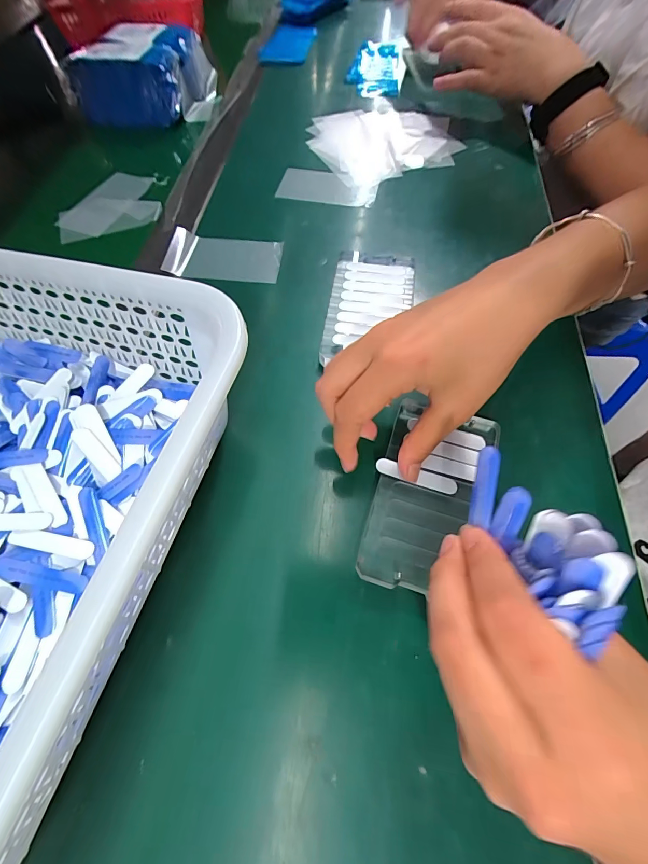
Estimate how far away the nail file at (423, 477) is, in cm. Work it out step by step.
Edges: (375, 463), (457, 490)
Physical size ≈ 5.4 cm
Size in pixels = √((457 - 375)² + (490 - 463)²) = 86 px
Focal length ≈ 380 px
Depth = focal length · physical size / size in pixels = 380 · 5.4 / 86 = 23.9 cm
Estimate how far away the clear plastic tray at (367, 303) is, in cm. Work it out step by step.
Edges: (411, 260), (322, 367)
Physical size ≈ 11.7 cm
Size in pixels = √((411 - 322)² + (367 - 260)²) = 139 px
Depth = focal length · physical size / size in pixels = 380 · 11.7 / 139 = 32.0 cm
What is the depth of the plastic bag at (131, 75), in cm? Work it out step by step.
Edges: (66, 73), (217, 73)
Physical size ≈ 19.0 cm
Size in pixels = 217 - 66 = 151 px
Depth = focal length · physical size / size in pixels = 380 · 19.0 / 151 = 47.8 cm
